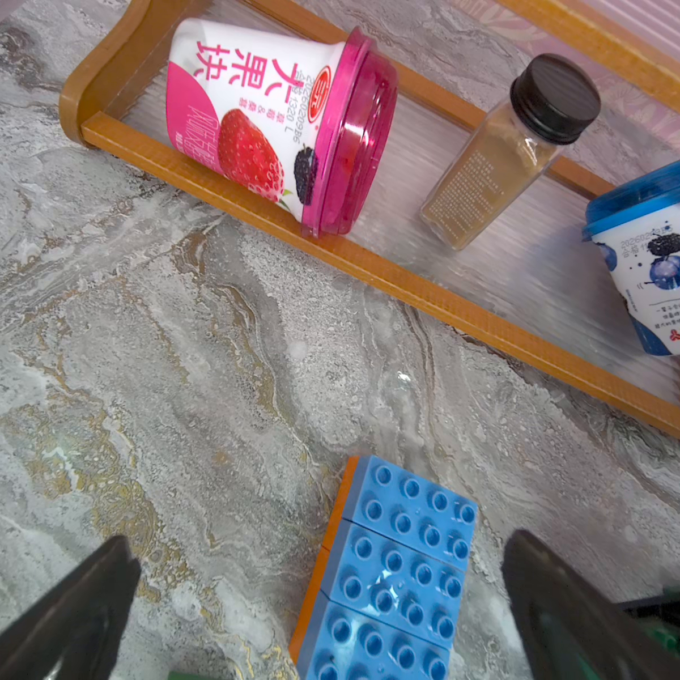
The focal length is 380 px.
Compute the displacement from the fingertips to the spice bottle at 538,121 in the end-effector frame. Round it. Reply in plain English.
About 11 cm to the right, 9 cm up and 15 cm forward.
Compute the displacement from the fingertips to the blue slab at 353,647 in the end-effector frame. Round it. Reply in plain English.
About 1 cm to the right, 10 cm down and 3 cm forward.
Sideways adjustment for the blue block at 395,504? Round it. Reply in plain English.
That's 4 cm to the right.
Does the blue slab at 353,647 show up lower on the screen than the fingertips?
Yes.
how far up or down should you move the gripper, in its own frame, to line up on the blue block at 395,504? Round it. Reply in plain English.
In the end effector's frame, the vertical correction needed to align with the blue block at 395,504 is 7 cm down.
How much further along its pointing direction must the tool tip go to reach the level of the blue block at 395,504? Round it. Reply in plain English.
Estimated 7 cm.
